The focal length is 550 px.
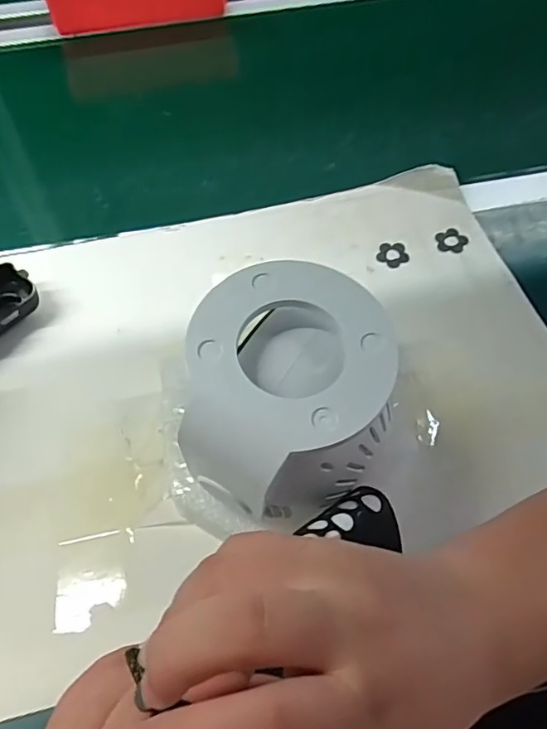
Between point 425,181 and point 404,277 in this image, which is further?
point 425,181

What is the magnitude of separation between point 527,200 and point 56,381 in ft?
1.396

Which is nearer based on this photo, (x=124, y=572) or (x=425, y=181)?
(x=124, y=572)

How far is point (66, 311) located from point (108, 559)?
206 millimetres

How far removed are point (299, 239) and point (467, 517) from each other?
10.34 inches

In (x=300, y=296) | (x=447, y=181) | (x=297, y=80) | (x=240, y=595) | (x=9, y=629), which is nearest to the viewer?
(x=240, y=595)

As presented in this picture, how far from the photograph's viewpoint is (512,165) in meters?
0.528

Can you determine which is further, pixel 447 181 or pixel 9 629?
pixel 447 181

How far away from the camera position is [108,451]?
35.9 cm

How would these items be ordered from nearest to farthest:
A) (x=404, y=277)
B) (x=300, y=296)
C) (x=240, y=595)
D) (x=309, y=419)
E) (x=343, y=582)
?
(x=240, y=595), (x=343, y=582), (x=309, y=419), (x=300, y=296), (x=404, y=277)

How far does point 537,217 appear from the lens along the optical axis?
47.2cm

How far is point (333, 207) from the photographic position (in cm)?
49.5

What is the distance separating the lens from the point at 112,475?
0.351 m

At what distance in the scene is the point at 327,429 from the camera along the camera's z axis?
22.5cm

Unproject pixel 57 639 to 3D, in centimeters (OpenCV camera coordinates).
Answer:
(-12.0, 15.3, 30.3)

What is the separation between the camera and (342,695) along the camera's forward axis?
13.9 cm

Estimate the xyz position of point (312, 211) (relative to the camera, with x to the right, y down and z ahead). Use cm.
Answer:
(3.5, -13.8, 49.3)

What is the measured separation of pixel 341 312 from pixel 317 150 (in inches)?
14.43

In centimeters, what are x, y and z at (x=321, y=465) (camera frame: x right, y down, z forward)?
(2.3, 4.7, 25.5)

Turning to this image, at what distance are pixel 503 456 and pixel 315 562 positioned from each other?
0.210 m

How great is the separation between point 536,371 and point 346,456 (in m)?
0.198

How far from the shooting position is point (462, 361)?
0.402m

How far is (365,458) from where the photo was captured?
26.9cm
